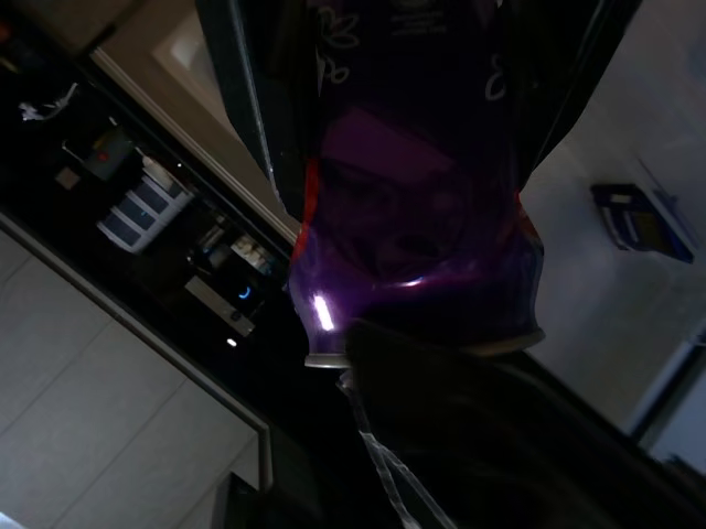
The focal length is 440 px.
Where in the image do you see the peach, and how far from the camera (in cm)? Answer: No peach in this image
Can the camera see the purple metal drink can right now? True or false? Answer: True
In the actual world, the spot at (500, 248) is how far from the spot at (380, 118) (cm)? Answer: 2.9
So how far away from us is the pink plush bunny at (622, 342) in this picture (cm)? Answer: No pink plush bunny visible
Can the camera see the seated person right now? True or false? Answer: False
How far from the camera would you say the spot at (249, 195) is (cm)? Answer: 29.6
